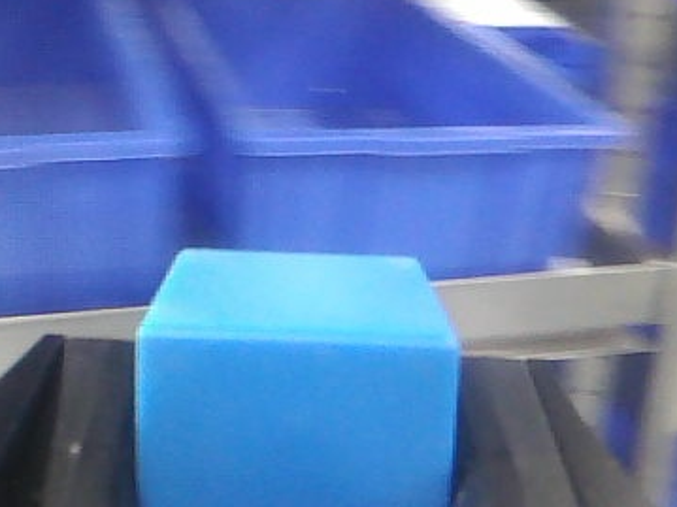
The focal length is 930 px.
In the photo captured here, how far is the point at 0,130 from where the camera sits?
93.8 centimetres

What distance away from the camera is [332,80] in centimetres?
117.4

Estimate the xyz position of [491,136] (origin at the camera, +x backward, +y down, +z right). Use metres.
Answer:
(-0.792, -0.098, 0.126)

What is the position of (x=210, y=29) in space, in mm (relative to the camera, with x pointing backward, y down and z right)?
(-1107, -268, -154)

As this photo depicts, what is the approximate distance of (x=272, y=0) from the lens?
1.13 meters

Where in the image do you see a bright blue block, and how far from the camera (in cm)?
[298,438], 10.2 cm

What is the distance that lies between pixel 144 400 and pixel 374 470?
1.03 inches

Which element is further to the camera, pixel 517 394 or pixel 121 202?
pixel 121 202

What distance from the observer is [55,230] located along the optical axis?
70.4 cm

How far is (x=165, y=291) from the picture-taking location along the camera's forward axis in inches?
4.26

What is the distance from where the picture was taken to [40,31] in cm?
105.2

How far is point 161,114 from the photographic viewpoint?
724mm

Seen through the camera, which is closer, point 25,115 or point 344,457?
point 344,457

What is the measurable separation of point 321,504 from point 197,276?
30mm

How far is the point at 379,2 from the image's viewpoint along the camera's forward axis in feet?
3.72

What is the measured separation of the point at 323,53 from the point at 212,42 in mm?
141

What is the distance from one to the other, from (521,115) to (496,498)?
840mm

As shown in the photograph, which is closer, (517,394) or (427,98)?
(517,394)
